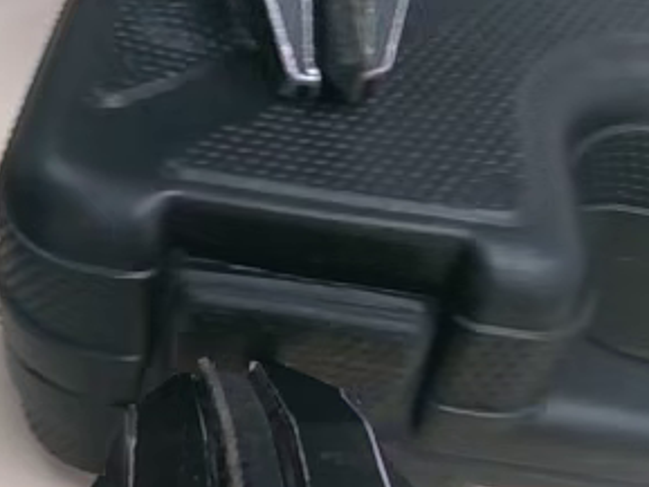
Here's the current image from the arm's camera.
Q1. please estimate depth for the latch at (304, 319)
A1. Roughly 0.098 m.

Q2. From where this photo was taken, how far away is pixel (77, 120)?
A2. 0.098 m or so.

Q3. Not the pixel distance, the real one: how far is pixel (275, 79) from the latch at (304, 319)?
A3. I get 0.028 m.

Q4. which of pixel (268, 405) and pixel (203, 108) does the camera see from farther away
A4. Looks like pixel (203, 108).

